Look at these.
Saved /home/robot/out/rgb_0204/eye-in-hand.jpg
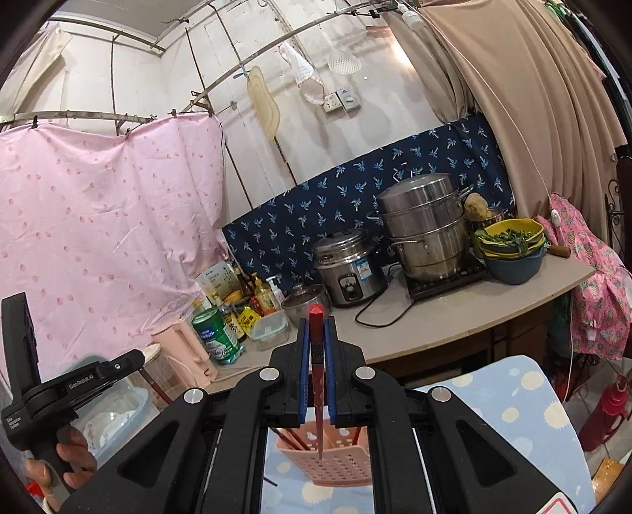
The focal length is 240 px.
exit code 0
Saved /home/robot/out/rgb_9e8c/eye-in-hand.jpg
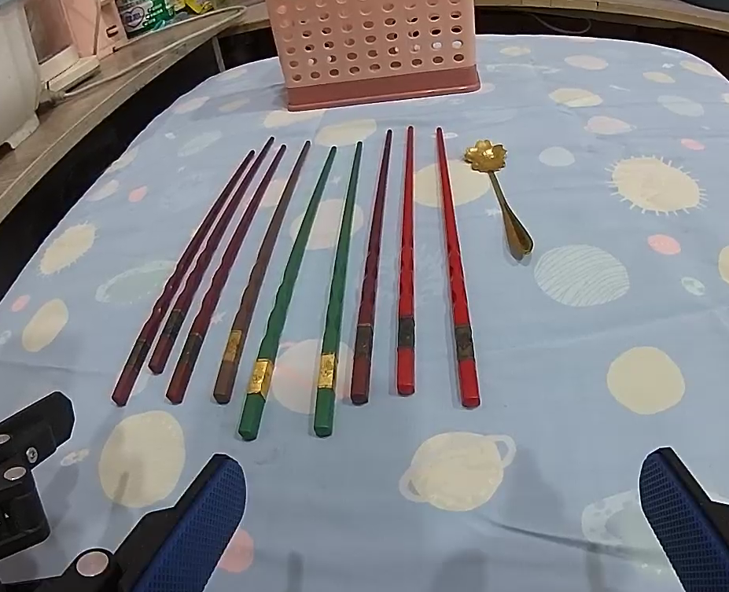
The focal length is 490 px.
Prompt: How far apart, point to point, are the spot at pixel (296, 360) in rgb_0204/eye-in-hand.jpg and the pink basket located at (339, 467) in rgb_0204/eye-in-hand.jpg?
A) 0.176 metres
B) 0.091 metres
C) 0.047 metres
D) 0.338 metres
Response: D

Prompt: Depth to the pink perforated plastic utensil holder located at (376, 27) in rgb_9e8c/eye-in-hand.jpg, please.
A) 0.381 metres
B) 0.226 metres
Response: A

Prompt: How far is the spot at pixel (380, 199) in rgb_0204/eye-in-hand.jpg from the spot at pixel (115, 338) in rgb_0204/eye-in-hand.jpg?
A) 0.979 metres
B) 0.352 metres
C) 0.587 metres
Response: A

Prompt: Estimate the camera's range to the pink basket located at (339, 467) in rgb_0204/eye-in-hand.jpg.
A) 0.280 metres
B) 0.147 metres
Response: A

